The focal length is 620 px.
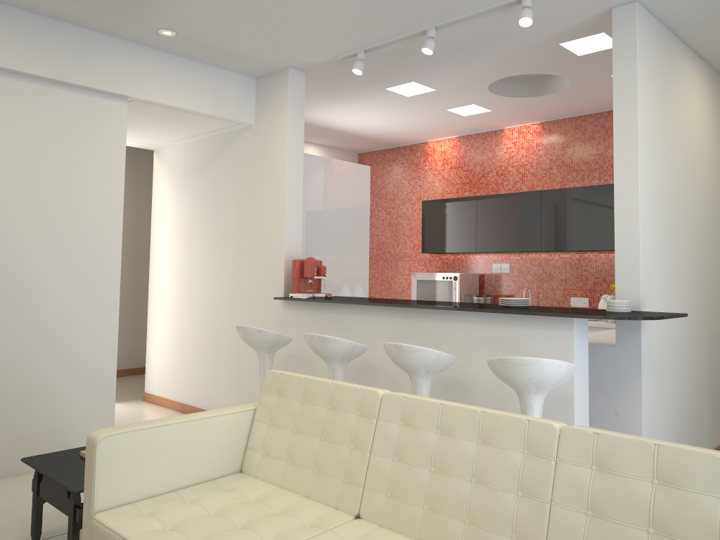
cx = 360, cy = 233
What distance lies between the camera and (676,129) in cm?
447

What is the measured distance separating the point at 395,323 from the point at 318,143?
4.58 meters

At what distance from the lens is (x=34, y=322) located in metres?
4.35

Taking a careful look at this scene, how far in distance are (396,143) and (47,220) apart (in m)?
4.95

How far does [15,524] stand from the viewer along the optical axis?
3.44m

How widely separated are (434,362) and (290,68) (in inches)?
119

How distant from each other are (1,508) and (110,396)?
114cm

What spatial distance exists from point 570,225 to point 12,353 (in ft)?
16.8

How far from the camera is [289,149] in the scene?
17.6 feet

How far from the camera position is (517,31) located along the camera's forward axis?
14.9ft

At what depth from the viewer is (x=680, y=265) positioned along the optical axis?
4434 mm

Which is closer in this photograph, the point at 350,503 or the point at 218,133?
the point at 350,503

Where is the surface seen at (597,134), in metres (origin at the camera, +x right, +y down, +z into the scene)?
(2.54, -1.06, 6.66)

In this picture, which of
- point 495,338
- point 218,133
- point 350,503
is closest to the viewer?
point 350,503

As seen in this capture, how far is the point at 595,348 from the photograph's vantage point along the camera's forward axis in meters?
4.04

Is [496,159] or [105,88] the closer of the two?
[105,88]

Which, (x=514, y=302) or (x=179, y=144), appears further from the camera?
(x=179, y=144)

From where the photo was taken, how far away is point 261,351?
4.75m

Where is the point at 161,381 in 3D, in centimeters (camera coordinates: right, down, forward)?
(-209, 156, 656)

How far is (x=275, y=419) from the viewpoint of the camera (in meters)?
2.96

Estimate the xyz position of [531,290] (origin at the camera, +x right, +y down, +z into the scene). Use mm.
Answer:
(1948, 646, 7084)

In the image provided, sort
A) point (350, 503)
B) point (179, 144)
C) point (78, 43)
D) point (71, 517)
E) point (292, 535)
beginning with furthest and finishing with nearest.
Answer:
1. point (179, 144)
2. point (78, 43)
3. point (71, 517)
4. point (350, 503)
5. point (292, 535)

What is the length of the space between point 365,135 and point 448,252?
186 centimetres
